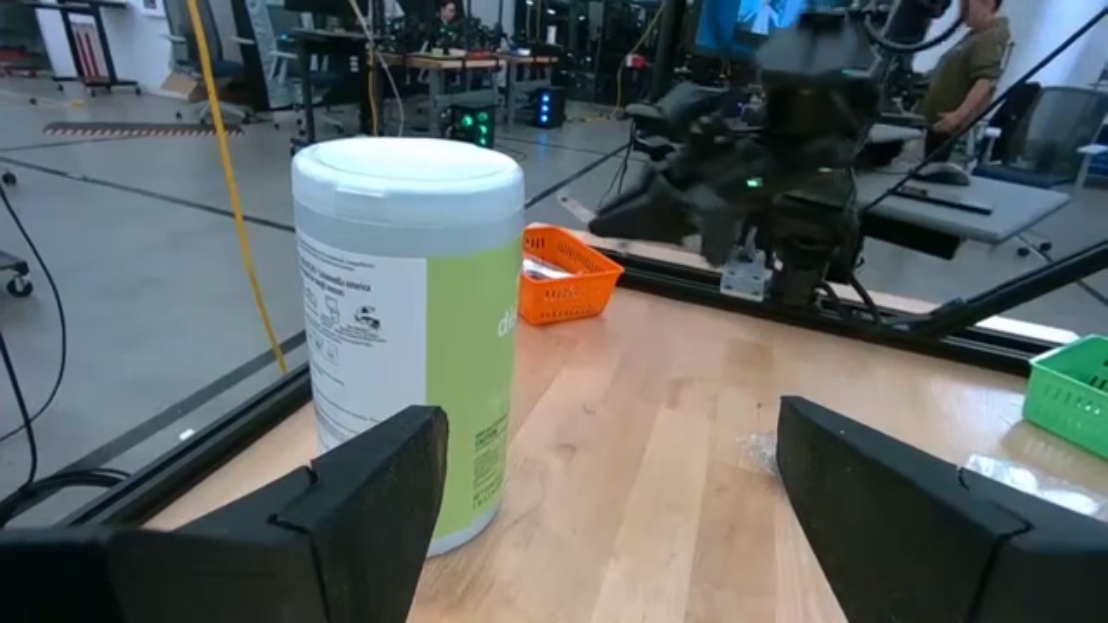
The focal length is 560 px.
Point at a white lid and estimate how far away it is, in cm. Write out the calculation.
Position in the image: (402, 182)
Endpoints: (293, 182), (521, 182)
Size in pixels = 521 − 293 = 228 px
Physical size ≈ 9.8 cm
Depth = focal length × physical size / size in pixels = 560 × 9.8 / 228 = 24.1 cm
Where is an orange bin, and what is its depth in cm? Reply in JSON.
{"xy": [556, 300], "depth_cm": 57.0}
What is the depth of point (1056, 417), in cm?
48.3
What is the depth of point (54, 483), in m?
1.08
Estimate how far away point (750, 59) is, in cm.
114.9
